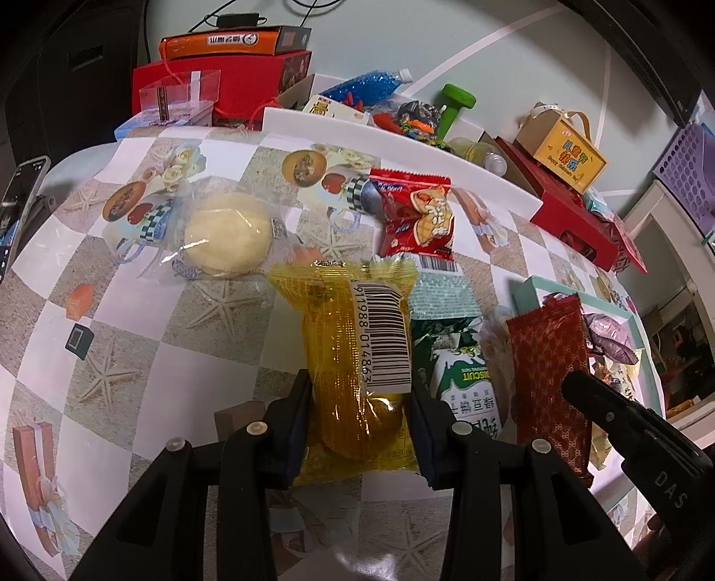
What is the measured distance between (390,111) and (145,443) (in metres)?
0.578

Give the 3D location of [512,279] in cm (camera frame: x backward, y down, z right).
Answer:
(-25.0, -2.9, 16.1)

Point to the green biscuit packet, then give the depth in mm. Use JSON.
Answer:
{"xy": [465, 380], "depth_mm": 144}

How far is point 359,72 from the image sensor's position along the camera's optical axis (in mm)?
423

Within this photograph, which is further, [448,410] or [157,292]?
[157,292]

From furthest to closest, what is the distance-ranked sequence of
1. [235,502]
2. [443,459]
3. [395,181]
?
[395,181], [443,459], [235,502]

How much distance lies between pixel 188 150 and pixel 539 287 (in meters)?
0.371

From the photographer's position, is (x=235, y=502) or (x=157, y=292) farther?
(x=157, y=292)

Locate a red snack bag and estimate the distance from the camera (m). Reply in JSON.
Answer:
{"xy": [418, 219], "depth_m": 0.178}

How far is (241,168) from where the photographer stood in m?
0.208

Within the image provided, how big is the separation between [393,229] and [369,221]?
35 millimetres

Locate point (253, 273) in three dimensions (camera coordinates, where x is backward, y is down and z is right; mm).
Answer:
(-171, -22, -68)

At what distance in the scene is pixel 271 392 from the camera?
0.136 meters

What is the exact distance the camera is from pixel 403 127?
0.435 meters

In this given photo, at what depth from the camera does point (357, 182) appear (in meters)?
0.237

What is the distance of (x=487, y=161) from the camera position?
0.369 metres

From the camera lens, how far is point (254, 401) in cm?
13.1

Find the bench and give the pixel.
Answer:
[112, 340]

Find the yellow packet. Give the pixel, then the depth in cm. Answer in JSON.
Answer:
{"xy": [353, 358], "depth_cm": 9.9}

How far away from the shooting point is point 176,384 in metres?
0.120

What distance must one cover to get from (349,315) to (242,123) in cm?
43.7
